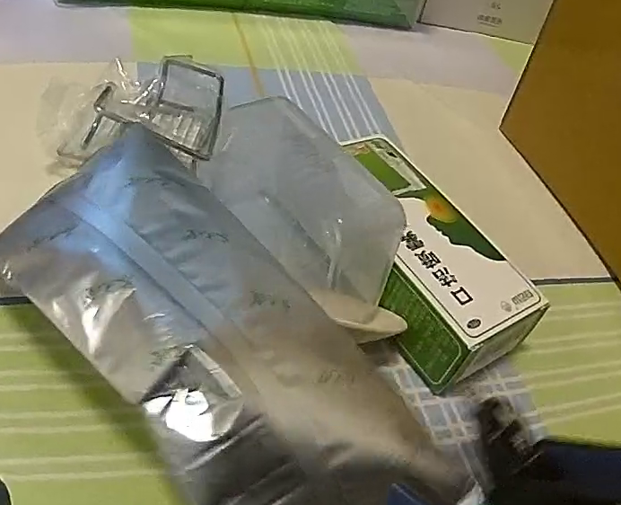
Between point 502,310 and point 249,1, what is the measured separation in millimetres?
293

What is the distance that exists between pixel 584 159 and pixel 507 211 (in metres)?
0.057

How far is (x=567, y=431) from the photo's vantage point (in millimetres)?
258

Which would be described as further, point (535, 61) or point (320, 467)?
point (535, 61)

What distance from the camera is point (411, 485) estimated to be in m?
0.131

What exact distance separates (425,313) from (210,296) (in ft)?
0.292

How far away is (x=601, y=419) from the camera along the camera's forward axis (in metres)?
0.269

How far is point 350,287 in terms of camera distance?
0.790 feet

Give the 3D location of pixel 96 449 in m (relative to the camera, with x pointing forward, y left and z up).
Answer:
(0.197, 0.067, -0.062)

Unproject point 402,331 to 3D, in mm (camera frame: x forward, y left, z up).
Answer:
(251, -35, -29)

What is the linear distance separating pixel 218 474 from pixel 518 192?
0.265 meters

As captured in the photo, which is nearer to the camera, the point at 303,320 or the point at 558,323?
the point at 303,320

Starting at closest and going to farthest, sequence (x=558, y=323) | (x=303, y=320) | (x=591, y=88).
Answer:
1. (x=303, y=320)
2. (x=558, y=323)
3. (x=591, y=88)

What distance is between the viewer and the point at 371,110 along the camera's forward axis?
15.35 inches

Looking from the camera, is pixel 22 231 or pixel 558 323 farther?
pixel 558 323

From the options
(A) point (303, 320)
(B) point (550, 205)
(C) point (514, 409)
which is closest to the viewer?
(A) point (303, 320)

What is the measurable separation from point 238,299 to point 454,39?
0.391 meters

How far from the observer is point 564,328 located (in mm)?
304

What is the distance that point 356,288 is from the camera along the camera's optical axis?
0.242 m

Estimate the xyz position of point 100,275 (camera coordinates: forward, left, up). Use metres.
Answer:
(0.192, 0.062, -0.006)

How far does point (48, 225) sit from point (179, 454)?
3.43 inches

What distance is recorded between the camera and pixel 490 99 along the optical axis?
0.449 m

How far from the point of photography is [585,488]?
19.7 cm
